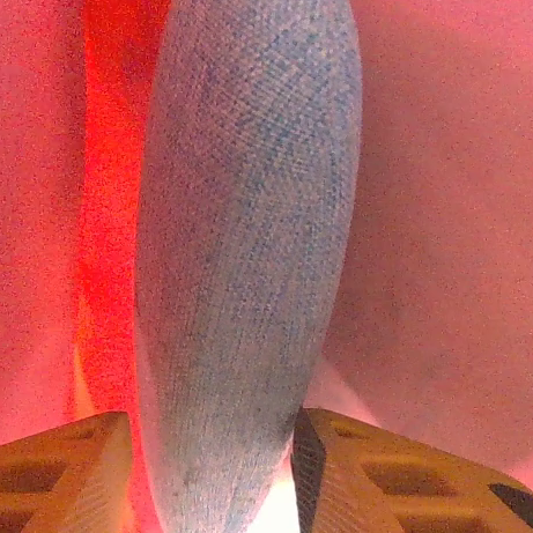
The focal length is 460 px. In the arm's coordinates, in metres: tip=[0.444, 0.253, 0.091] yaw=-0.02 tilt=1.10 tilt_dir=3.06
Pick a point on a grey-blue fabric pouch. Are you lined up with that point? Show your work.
Grey-blue fabric pouch: at (244, 246)
Going straight down, the gripper lands at: (215, 430)
Gap right in the image: about 0.008 m
Gap up in the image: about 0.043 m
Image right, in the arm's axes = (cos(yaw), sin(yaw)) = (cos(-0.02), sin(-0.02)) = (1.000, -0.020)
Image up, in the arm's axes = (-sin(yaw), cos(yaw)) = (0.020, 1.000)
Move = gap right * image right + gap up * image up = 0.008 * (1.000, -0.020) + 0.043 * (0.020, 1.000) = (0.009, 0.043) m
Goal = tip + move = (0.444, 0.253) + (0.009, 0.043) = (0.453, 0.296) m
Distance to move = sqrt(0.009^2 + 0.043^2) = 0.044 m
Lined up (within 0.02 m)? 0.044 >= 0.02, so no
